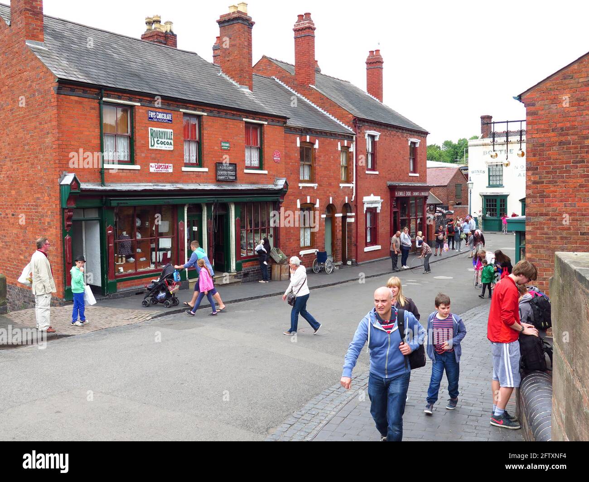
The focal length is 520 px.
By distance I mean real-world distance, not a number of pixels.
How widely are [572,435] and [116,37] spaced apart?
20.1 meters

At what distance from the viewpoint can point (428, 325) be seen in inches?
282

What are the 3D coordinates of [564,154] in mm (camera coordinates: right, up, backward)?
(4727, 1514, -9156)

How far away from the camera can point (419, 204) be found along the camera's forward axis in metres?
34.3

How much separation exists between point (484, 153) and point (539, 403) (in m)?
48.2

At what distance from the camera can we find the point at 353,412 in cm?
719

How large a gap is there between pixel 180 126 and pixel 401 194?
17.2 metres

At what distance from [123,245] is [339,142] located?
1352cm

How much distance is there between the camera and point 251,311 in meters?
14.7

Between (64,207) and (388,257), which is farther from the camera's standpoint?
(388,257)

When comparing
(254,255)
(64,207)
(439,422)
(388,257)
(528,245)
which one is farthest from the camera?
(388,257)

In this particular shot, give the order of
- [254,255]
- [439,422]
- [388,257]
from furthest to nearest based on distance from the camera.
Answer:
[388,257]
[254,255]
[439,422]

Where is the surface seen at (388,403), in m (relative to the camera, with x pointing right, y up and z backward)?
(1.00, -1.72, -5.54)

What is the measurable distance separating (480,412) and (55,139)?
12758 millimetres

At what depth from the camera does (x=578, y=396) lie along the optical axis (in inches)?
128

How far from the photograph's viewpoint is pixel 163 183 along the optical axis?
56.4 ft

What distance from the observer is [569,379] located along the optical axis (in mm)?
3521

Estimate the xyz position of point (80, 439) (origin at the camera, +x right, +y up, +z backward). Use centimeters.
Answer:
(-251, -233, -614)

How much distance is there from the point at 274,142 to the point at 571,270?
62.3ft

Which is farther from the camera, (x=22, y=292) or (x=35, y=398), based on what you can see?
(x=22, y=292)

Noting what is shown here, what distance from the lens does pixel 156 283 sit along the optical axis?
14.6 m
